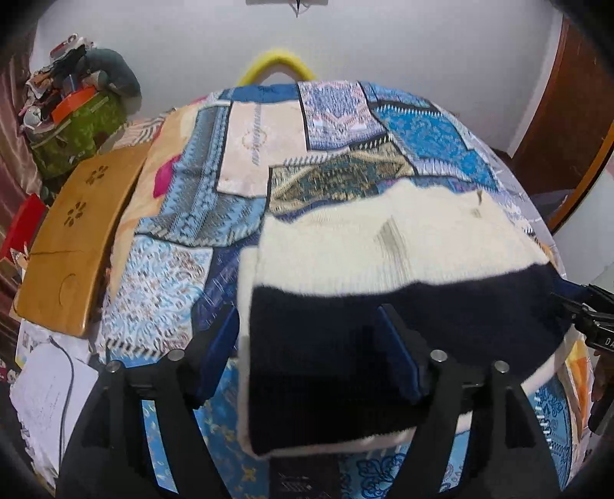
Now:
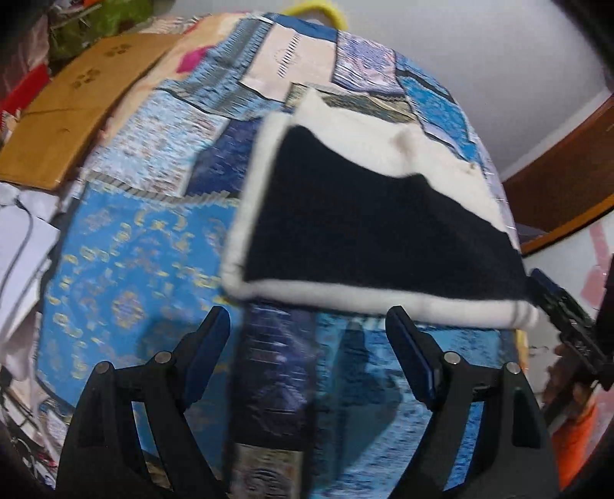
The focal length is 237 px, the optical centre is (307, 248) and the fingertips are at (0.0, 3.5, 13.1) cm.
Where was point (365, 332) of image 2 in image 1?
[381, 459]
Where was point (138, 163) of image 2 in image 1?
[144, 325]
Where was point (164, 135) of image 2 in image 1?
[157, 290]
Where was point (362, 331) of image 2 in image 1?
[377, 459]
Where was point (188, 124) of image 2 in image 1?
[175, 272]
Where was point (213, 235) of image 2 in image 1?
[228, 394]
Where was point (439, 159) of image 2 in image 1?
[437, 228]
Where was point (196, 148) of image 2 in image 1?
[191, 297]
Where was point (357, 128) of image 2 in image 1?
[334, 236]
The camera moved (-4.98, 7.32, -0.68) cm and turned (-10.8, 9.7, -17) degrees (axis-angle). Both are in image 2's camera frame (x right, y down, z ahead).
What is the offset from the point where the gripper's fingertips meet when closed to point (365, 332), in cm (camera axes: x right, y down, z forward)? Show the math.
In image 1: (381, 459)
Lens distortion: significant, but it mostly cancels in the depth
Corrected for the turn = (381, 459) rotated by (10.8, -9.7, 17) degrees = (284, 392)
Disparity in x = 284 − 365 = -81 px
Pixels from centre = 284 − 307 = -23 px
Depth = (focal length × move right − pixels from centre × move ahead) / disparity = (237 × (-4.98) − (-23) × (-0.68)) / (-81) = (-1180.26 − 15.64) / (-81) = -1195.9 / (-81) = 14.8 cm
Right of the camera ≈ 3.9 cm
Down from the camera ≈ 5.6 cm
Offset = (right, down, depth) − fingertips = (3.9, 5.6, 14.8) − (0.0, 3.5, 13.1) = (3.9, 2.1, 1.7) cm
Would closing now pinch that exact spot? no
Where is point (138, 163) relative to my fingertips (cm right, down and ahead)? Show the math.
In image 1: (144, 325)
Lens distortion: too large to triangulate
Depth ≈ 18.0 cm
Right of the camera ≈ -16.8 cm
Down from the camera ≈ -8.5 cm
Offset = (right, down, depth) − fingertips = (-16.8, -8.5, 18.0) − (0.0, 3.5, 13.1) = (-16.8, -12.0, 4.9) cm
Would closing now pinch that exact spot? no
